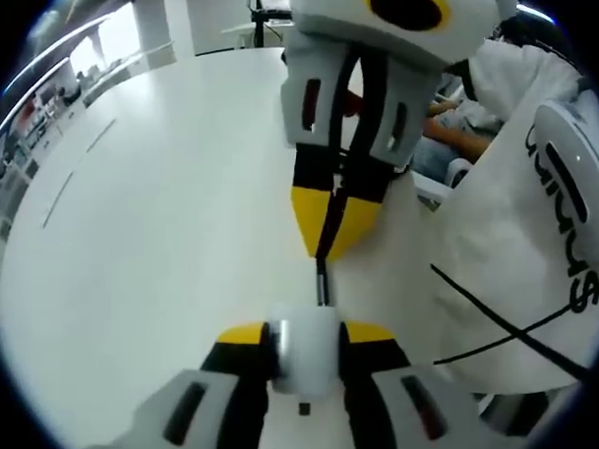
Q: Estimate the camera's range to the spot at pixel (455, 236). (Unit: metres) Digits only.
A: 0.257
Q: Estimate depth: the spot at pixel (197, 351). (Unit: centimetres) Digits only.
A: 11.0
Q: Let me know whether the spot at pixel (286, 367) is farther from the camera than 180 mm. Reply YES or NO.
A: NO
